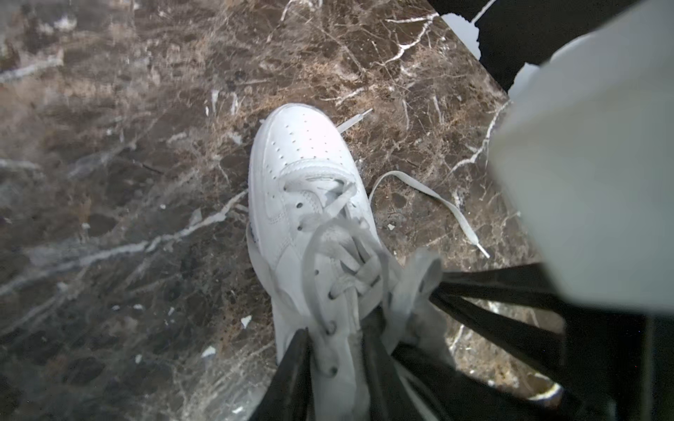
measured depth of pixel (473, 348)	8.8 inches
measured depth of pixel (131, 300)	6.3 inches
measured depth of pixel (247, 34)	10.1 inches
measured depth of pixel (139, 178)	7.2 inches
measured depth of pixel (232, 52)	9.6 inches
